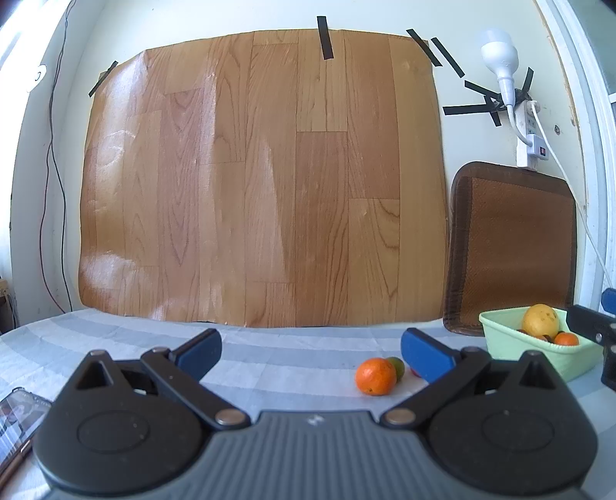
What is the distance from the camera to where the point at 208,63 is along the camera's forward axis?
43.3cm

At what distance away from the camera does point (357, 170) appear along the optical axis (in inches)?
18.45

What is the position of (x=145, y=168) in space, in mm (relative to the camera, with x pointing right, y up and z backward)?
(-332, 188, -470)

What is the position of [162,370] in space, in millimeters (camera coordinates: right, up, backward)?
(-48, -34, -77)

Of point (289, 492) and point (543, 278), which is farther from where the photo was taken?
point (543, 278)

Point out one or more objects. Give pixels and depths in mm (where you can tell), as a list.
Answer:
- large yellow fruit (540, 320): 306 mm
- green basket (501, 327): 279 mm
- orange (375, 376): 243 mm
- phone (17, 419)
- small green fruit (397, 366)

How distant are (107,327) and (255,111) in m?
0.457

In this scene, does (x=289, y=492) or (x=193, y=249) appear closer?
(x=289, y=492)

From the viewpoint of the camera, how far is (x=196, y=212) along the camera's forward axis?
1.584 feet

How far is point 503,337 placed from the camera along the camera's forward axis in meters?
0.281

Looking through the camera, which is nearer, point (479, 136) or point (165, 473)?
point (165, 473)

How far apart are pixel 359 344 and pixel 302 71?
0.482 meters

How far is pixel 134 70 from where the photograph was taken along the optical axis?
1.401 ft

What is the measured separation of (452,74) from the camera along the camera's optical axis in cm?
44.2

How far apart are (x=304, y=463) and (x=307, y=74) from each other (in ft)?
1.831

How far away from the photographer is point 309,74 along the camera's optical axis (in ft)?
1.461

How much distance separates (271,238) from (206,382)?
0.279 metres

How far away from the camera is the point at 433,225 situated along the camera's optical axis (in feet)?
1.559
